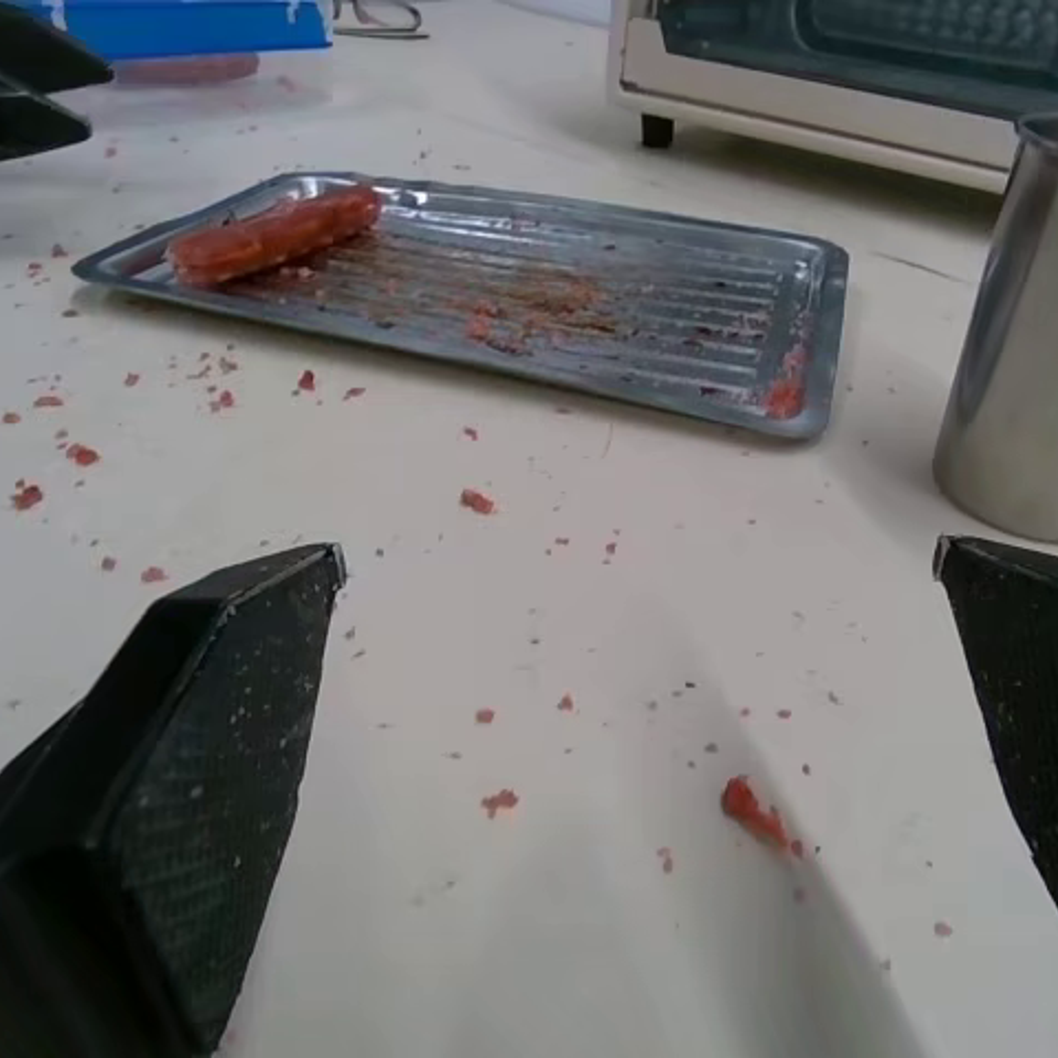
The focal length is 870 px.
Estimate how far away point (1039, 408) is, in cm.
19.8
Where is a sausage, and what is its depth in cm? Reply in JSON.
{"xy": [303, 225], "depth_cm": 30.5}
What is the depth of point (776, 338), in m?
0.29
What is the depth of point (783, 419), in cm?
24.6
